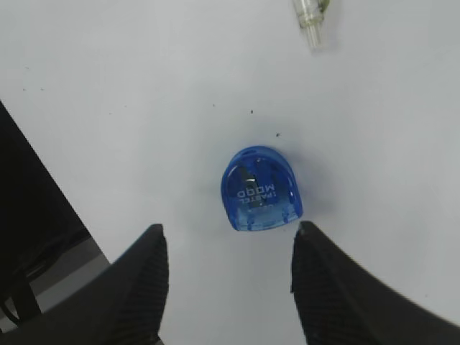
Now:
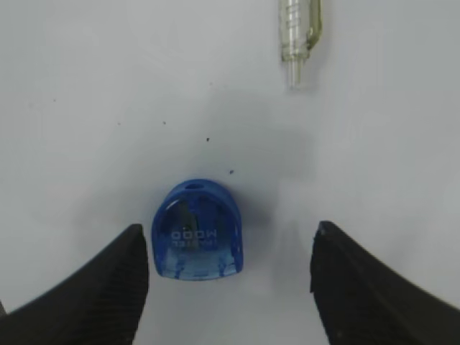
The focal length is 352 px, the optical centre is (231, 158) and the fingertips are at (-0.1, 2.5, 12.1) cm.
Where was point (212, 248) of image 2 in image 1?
[273, 199]
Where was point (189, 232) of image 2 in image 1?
[251, 189]
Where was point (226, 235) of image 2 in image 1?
[283, 187]
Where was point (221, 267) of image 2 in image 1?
[285, 215]
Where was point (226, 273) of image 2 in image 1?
[290, 219]
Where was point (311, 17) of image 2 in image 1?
out of view
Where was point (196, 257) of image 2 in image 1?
[262, 211]
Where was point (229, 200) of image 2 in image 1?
[279, 157]
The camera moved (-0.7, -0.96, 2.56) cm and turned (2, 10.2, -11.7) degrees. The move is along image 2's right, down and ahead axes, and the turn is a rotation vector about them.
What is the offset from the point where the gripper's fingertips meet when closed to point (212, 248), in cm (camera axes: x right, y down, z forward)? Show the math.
Same point in image 1: (273, 199)
Lens distortion: small
Without the rotation = (273, 199) rotated by (-2, -10.2, 11.7) degrees = (200, 213)
Disparity in y = 213 - 248 = -35 px
Pixels from centre = 213 - 158 = 55 px
Depth = (focal length * move down - pixels from centre * move ahead) / disparity = (352 * (-0.96) - 55 * 2.56) / (-35) = (-337.92 - 140.8) / (-35) = -478.72 / (-35) = 13.7 cm
Right of the camera = (x - centre x) * depth / focal length = (212 - 231) * 13.7 / 352 = -0.7 cm
Down from the camera = (y - centre y) * depth / focal length = (248 - 158) * 13.7 / 352 = 3.5 cm
From the fingertips = (right, down, depth) - fingertips = (-0.7, 3.5, 13.7) - (-0.1, 2.5, 12.1) = (-0.6, 1.0, 1.6) cm
Between the fingers? maybe
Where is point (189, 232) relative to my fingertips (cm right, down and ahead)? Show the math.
Same point in image 1: (251, 189)
Lens distortion: small
Without the rotation = (251, 189) rotated by (-2, -10.2, 11.7) degrees = (180, 199)
Disparity in y = 199 - 232 = -33 px
Pixels from centre = 199 - 158 = 41 px
Depth = (focal length * move down - pixels from centre * move ahead) / disparity = (352 * (-0.96) - 41 * 2.56) / (-33) = (-337.92 - 104.96) / (-33) = -442.88 / (-33) = 13.4 cm
Right of the camera = (x - centre x) * depth / focal length = (189 - 231) * 13.4 / 352 = -1.6 cm
Down from the camera = (y - centre y) * depth / focal length = (232 - 158) * 13.4 / 352 = 2.8 cm
From the fingertips = (right, down, depth) - fingertips = (-1.6, 2.8, 13.4) - (-0.1, 2.5, 12.1) = (-1.5, 0.3, 1.3) cm
Between the fingers? maybe
